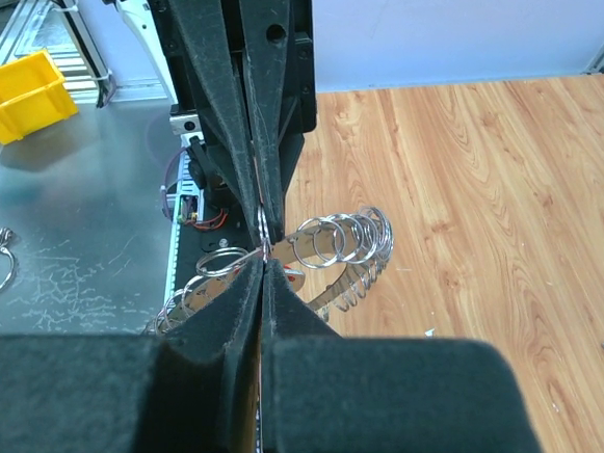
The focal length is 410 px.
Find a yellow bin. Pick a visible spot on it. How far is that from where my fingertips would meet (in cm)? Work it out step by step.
Where the fingertips would meet: pixel (264, 268), depth ≈ 14.9 cm
Yellow bin: pixel (10, 111), depth ≈ 70.1 cm
Ahead = object depth - fingertip depth = 70.1 - 14.9 = 55.2 cm
Right of the fingertips ≈ -46.8 cm
Down from the fingertips ≈ -20.2 cm
Total distance = √(ahead² + right² + down²) = √(55.2² + (-46.8)² + (-20.2)²) = 75.1 cm
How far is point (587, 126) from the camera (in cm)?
72.0
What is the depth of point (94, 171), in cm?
70.7
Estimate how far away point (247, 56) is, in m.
0.159
